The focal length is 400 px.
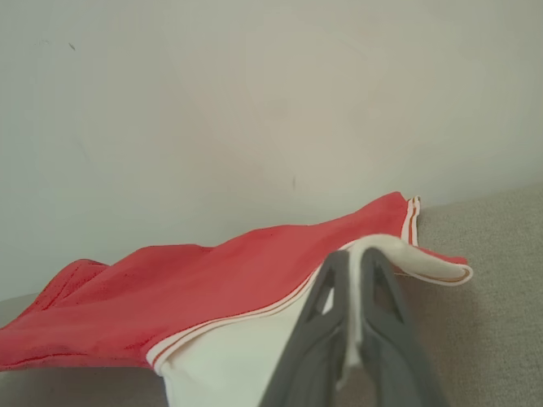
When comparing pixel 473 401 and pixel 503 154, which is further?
pixel 503 154

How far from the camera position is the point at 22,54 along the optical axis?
588 millimetres

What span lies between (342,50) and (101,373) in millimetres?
395

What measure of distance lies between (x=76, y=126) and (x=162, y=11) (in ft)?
0.686

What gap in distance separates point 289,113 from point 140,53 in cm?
18.6

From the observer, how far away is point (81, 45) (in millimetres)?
555

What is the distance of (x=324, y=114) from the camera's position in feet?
1.624

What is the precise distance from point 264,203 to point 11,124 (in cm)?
36.4

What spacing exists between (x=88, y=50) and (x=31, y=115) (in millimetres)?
142

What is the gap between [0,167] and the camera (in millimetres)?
692

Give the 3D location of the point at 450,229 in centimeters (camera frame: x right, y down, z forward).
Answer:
(15.7, 2.1, 32.8)

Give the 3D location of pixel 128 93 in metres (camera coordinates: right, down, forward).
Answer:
(-0.173, -0.136, 0.566)

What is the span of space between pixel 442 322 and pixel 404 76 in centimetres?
30.7

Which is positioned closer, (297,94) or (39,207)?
(297,94)

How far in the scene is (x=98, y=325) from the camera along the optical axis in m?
0.328

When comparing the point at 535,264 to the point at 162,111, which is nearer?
the point at 535,264

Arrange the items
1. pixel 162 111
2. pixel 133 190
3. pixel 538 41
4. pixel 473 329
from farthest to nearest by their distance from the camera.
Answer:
pixel 133 190 > pixel 162 111 > pixel 538 41 > pixel 473 329

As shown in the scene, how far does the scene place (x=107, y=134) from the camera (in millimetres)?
605

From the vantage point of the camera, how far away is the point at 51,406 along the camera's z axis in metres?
0.341

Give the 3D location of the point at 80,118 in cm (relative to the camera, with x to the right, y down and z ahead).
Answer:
(-24.5, -11.0, 60.6)

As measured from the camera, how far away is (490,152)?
44.7 centimetres

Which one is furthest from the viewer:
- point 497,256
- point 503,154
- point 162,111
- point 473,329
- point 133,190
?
point 133,190

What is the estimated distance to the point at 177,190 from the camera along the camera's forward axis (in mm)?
614
